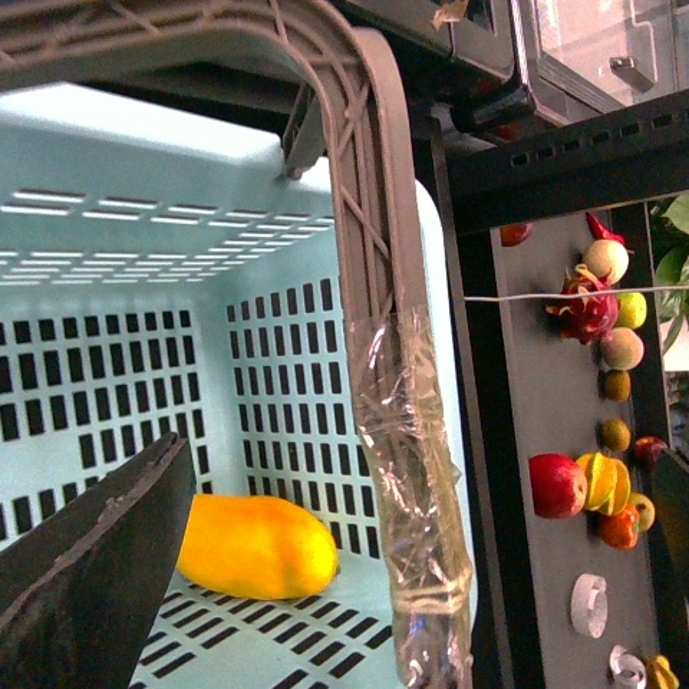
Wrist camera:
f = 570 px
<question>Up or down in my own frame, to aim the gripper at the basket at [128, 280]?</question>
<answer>Move the gripper down.</answer>
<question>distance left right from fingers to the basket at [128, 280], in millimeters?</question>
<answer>Something like 163 millimeters to the left.</answer>
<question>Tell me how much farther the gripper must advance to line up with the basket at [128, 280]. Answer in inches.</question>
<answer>Something like 10.2 inches.</answer>
